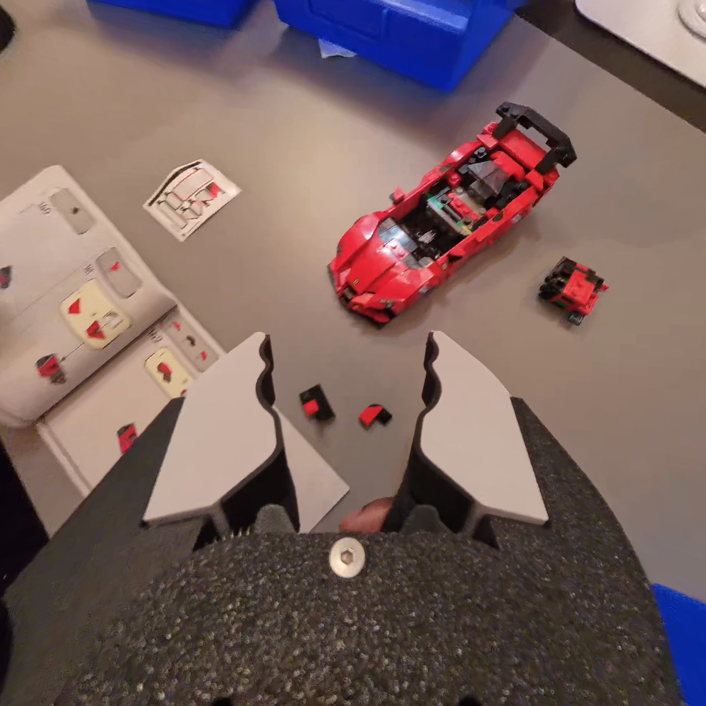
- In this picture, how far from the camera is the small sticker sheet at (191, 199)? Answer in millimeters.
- The depth is 247 mm.
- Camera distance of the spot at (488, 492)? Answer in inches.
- The depth is 2.5 in.
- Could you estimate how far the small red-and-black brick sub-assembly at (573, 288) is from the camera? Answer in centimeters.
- The small red-and-black brick sub-assembly at (573, 288) sits about 19.6 cm away.
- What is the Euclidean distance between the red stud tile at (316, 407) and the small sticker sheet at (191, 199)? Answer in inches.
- Roughly 8.1 in in a straight line.
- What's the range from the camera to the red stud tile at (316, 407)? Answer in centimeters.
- It's 19.5 cm away.
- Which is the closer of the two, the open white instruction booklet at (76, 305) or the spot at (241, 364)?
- Closer: the spot at (241, 364)
